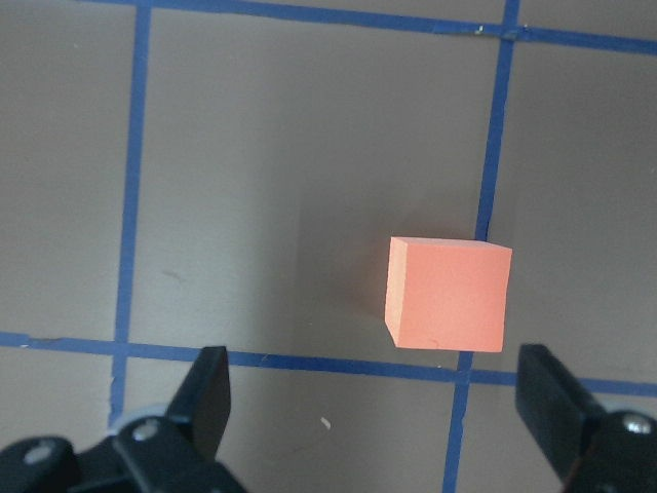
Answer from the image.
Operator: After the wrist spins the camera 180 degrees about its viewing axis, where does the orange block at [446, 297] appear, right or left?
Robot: left
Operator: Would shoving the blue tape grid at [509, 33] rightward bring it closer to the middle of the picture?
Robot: no
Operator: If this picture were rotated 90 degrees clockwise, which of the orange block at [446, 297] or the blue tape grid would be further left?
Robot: the orange block
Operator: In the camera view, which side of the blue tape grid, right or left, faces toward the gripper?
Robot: left
